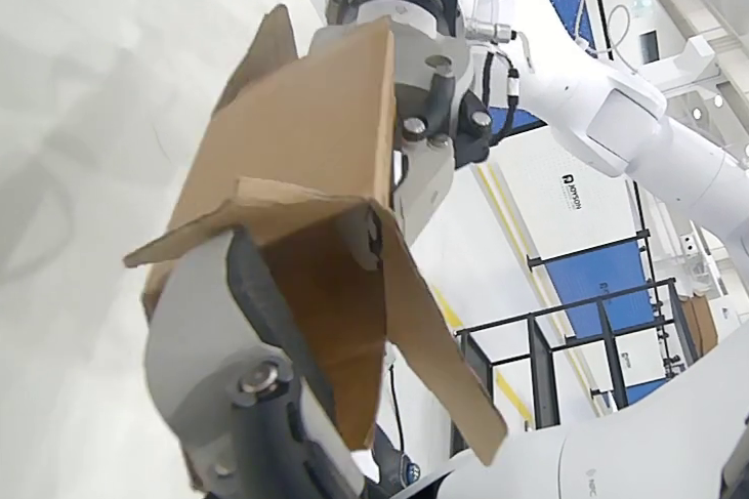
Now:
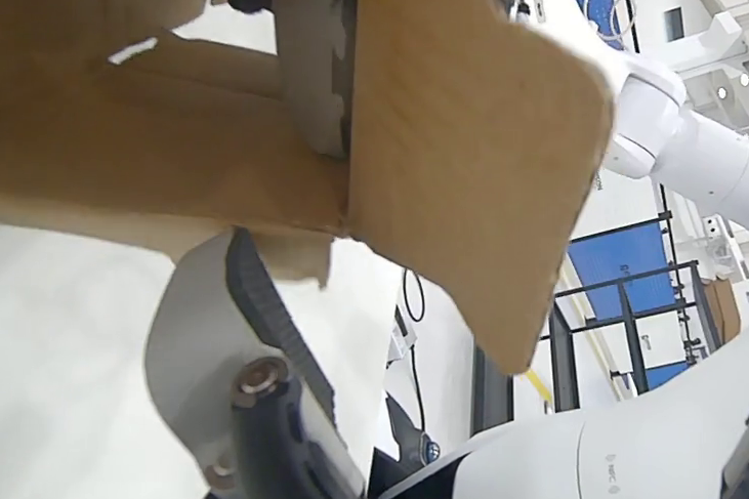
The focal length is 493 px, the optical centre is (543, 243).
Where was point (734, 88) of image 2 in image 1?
[708, 109]
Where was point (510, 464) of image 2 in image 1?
[492, 482]
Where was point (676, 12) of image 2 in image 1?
[651, 35]
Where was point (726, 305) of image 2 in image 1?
[704, 322]
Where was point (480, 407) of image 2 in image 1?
[457, 430]
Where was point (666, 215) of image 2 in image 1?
[644, 233]
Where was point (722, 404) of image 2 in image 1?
[705, 413]
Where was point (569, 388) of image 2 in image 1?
[549, 407]
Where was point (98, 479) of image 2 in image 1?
[89, 497]
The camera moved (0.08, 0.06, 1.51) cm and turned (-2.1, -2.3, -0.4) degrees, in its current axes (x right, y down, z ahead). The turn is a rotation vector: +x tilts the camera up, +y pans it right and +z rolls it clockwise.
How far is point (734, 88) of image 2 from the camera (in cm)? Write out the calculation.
Same point in image 1: (708, 109)
Lens distortion: small
Without the rotation = (708, 109) rotated by (2.1, 2.3, 0.4) degrees = (733, 89)
Disparity in x = 733 - 734 = -1 px, too small to triangulate
Depth ≈ 576.0 cm
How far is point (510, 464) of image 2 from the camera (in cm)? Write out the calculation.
Same point in image 1: (492, 482)
Lens distortion: small
Without the rotation = (492, 482) rotated by (2.1, 2.3, 0.4) degrees = (511, 459)
Disparity in y = 459 - 464 = -5 px, too small to triangulate
Depth ≈ 56.0 cm
